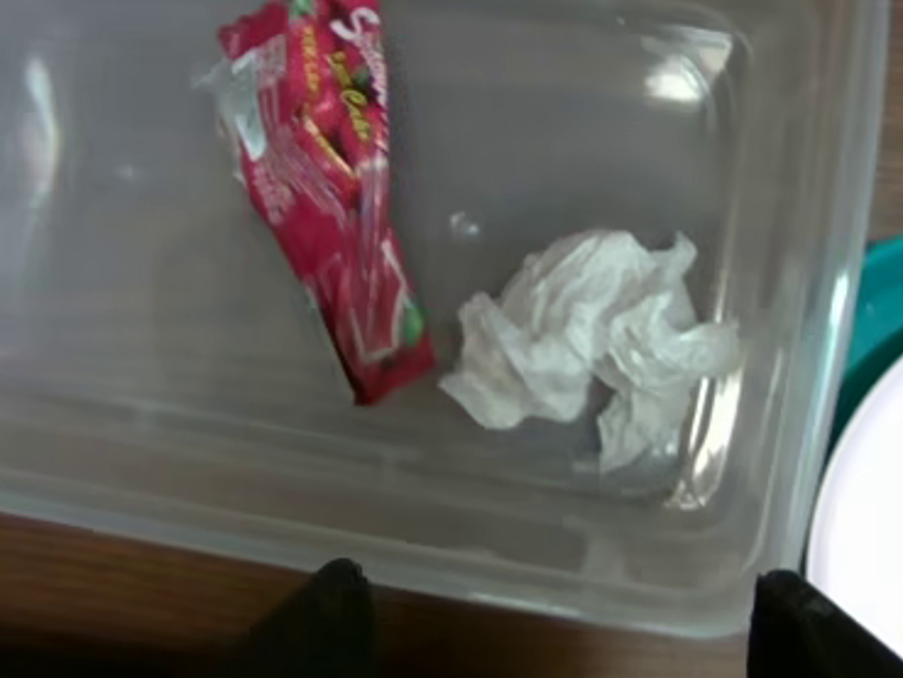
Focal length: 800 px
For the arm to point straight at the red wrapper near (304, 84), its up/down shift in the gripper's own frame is 0.031 meters up.
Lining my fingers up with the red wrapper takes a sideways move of 0.078 meters left.
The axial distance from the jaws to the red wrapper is 0.176 meters.
